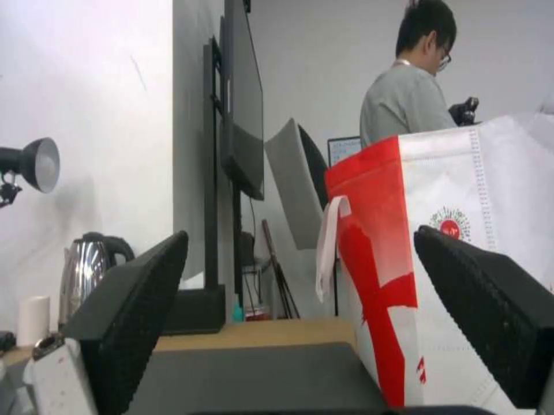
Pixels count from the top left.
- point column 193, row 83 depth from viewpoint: 1.136 m
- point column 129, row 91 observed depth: 0.968 m
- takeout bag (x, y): column 490, row 189
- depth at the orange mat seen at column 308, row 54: No orange mat visible
